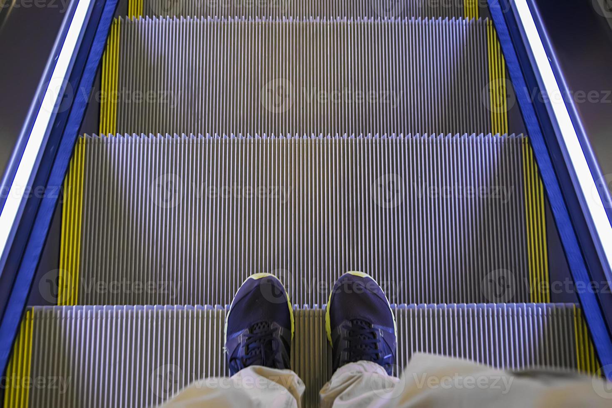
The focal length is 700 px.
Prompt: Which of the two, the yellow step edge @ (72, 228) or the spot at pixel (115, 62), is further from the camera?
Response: the spot at pixel (115, 62)

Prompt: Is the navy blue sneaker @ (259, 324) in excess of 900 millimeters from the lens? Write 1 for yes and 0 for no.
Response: 1

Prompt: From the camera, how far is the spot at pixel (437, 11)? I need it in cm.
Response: 150.1 centimeters

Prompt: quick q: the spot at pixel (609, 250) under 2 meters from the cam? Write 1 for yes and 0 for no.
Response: 1

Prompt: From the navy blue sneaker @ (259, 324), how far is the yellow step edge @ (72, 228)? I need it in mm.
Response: 359 millimeters

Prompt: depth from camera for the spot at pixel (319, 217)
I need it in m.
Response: 1.186 meters

